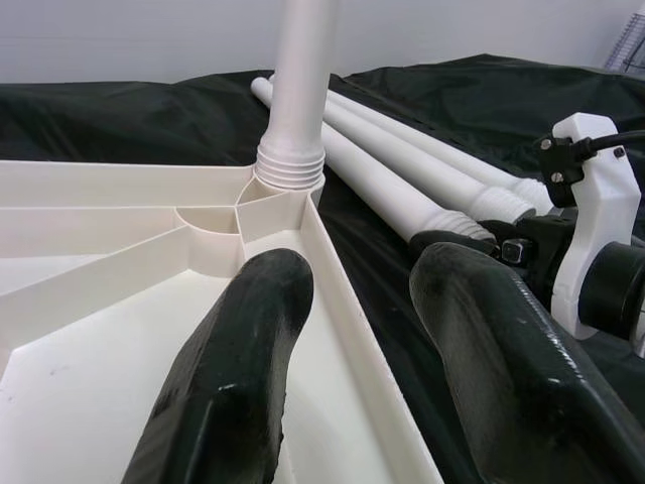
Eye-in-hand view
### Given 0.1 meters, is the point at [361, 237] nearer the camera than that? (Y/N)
N.

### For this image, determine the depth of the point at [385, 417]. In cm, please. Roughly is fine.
About 17 centimeters from the camera.

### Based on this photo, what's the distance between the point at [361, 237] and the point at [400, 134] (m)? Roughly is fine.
0.16 meters

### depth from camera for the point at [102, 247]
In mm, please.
Somewhere near 231 millimeters.

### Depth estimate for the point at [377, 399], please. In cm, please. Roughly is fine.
Somewhere near 18 centimeters.

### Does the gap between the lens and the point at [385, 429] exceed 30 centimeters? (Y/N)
N.

